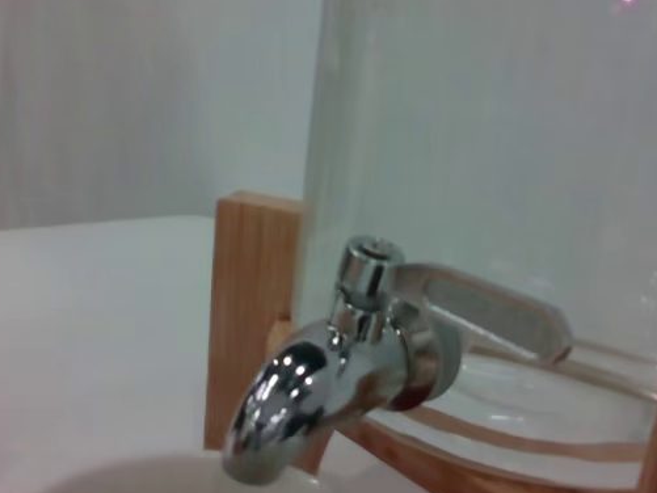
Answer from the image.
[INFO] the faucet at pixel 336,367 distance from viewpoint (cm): 19.2
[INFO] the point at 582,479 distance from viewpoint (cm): 21.2
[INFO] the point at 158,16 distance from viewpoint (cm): 73.1
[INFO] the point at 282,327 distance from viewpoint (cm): 28.6
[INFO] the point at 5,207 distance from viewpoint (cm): 107.9
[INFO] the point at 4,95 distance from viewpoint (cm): 103.0
